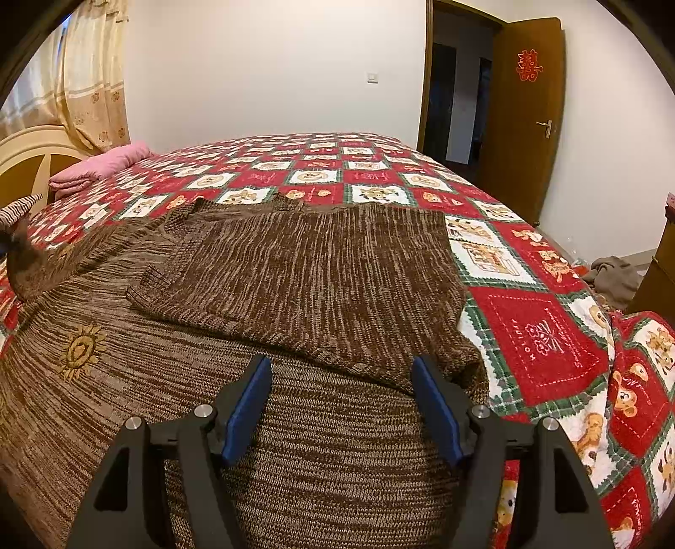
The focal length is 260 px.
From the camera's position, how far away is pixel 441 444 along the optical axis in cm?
6.9

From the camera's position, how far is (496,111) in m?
1.69

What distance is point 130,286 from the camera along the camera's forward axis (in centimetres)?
15.0

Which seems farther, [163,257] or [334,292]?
[163,257]

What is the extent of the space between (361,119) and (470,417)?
7.459ft

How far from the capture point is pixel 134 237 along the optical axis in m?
0.23

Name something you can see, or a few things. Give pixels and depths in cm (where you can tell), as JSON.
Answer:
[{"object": "bed", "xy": [527, 338], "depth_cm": 13.5}, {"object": "pink folded cloth", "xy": [106, 163]}, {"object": "headboard", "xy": [30, 152]}]

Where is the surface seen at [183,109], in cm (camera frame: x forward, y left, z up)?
(148.9, 132.1, 152.7)

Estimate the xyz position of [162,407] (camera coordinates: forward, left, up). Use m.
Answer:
(0.097, 0.088, -0.058)

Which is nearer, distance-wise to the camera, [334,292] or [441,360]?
[441,360]

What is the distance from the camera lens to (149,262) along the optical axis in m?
0.20

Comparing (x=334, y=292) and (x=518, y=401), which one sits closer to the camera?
(x=518, y=401)

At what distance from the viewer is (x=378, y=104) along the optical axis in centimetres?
173.2

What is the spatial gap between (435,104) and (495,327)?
3.94 m

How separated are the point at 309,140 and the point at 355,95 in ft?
4.53

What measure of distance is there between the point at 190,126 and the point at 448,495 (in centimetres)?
250.4

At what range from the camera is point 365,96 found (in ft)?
5.52

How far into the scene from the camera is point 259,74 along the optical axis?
146.6cm
